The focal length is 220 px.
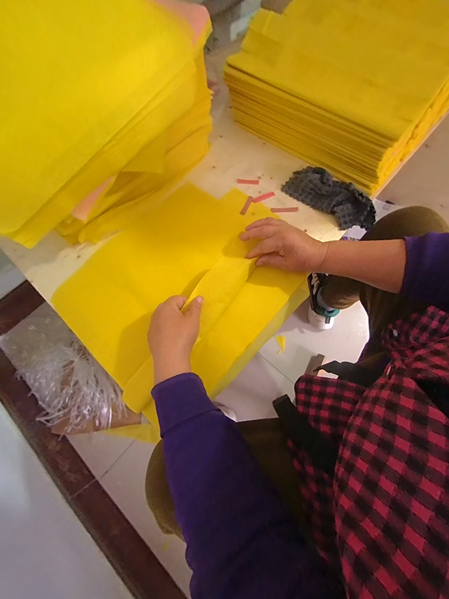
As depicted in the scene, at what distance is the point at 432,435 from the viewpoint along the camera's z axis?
0.516 feet

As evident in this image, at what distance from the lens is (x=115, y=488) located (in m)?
0.659

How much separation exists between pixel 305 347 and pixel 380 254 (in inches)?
20.57

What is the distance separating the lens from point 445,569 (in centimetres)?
12.4

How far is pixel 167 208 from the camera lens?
46.7 centimetres

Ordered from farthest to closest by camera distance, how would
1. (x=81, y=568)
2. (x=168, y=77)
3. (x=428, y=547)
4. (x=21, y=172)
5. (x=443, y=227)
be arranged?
(x=81, y=568), (x=443, y=227), (x=168, y=77), (x=21, y=172), (x=428, y=547)

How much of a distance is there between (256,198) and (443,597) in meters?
0.511

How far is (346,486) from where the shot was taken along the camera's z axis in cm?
18.9

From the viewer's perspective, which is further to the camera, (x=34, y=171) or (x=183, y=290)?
(x=183, y=290)

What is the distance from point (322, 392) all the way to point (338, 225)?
31.9 cm

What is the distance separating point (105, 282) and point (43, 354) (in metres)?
0.617

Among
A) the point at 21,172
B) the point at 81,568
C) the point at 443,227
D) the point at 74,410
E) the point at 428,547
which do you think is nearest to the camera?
the point at 428,547

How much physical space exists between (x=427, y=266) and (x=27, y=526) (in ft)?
2.821

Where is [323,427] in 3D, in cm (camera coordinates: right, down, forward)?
(12.3, 16.0, 27.8)

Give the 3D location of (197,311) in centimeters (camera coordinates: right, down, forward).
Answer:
(-4.1, 1.7, 33.5)

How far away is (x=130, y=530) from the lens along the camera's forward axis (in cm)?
61.3

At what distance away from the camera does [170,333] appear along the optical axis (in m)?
0.289

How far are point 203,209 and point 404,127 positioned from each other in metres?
0.353

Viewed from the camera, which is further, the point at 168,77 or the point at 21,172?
the point at 168,77

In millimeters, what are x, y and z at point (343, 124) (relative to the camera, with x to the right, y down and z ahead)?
(206, -304, 386)

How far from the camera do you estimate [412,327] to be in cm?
35.7

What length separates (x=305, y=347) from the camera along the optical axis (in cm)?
77.6

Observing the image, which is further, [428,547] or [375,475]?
[375,475]
